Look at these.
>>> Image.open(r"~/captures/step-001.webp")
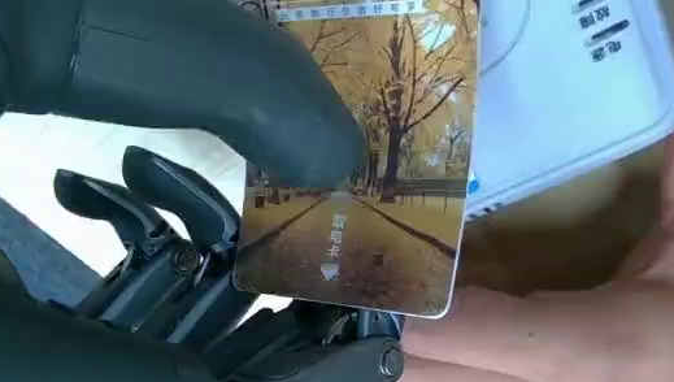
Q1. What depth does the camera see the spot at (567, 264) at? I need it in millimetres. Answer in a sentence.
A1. The camera is 198 millimeters from the spot at (567, 264).

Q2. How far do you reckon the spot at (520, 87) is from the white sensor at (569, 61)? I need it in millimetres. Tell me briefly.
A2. Close to 12 millimeters.

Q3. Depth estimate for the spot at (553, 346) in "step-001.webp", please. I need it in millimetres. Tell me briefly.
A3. Estimated at 144 millimeters.

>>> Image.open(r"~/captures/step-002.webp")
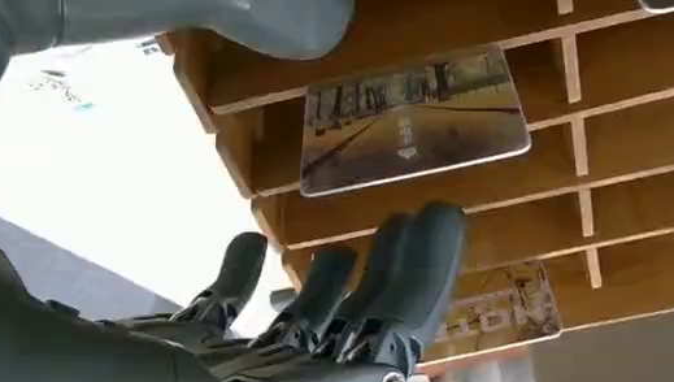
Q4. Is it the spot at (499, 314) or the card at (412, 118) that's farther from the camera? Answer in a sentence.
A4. The spot at (499, 314), it's more distant.

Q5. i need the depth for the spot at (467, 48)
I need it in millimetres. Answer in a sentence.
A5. I'd say 148 millimeters.

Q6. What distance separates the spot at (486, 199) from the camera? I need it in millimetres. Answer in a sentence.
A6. It's about 175 millimeters away.

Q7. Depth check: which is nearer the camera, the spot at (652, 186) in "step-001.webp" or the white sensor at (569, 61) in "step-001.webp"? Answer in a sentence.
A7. The white sensor at (569, 61) in "step-001.webp" is nearer.

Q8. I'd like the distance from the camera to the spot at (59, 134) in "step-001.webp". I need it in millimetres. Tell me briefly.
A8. Depth: 211 millimeters.

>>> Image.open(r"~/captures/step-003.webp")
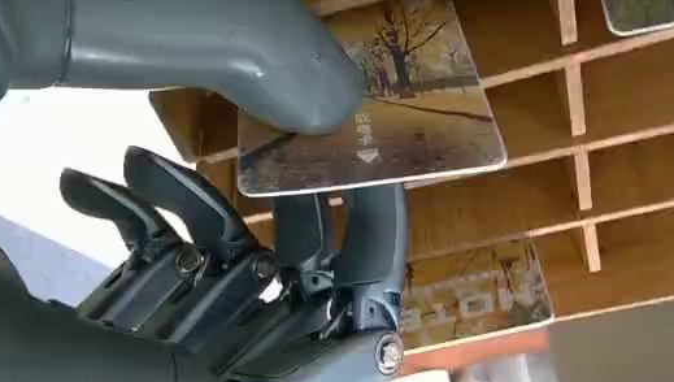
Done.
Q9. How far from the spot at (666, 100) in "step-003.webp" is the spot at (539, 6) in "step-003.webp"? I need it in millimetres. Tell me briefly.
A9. About 41 millimeters apart.

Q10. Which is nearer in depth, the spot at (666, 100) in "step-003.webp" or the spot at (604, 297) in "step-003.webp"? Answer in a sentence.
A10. It looks like the spot at (666, 100) in "step-003.webp" is nearer.

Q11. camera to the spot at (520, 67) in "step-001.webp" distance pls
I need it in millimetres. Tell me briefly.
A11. Maybe 132 millimeters.

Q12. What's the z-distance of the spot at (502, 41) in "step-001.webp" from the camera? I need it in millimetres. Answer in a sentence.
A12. It's roughly 130 millimeters from the lens.

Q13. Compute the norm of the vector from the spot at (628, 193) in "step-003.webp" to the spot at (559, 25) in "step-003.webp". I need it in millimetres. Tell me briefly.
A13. Roughly 57 millimeters in a straight line.

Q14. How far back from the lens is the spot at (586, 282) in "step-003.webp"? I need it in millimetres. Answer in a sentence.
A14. The depth is 177 millimeters.

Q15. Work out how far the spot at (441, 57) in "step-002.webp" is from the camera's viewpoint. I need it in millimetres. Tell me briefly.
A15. Maybe 149 millimeters.

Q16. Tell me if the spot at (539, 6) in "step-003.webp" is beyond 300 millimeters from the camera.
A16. No.

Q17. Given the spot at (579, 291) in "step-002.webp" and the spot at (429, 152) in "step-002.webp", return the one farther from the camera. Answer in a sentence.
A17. The spot at (579, 291) in "step-002.webp" lies farther out.

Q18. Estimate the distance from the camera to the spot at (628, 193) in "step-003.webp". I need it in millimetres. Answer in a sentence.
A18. I'd estimate 158 millimeters.

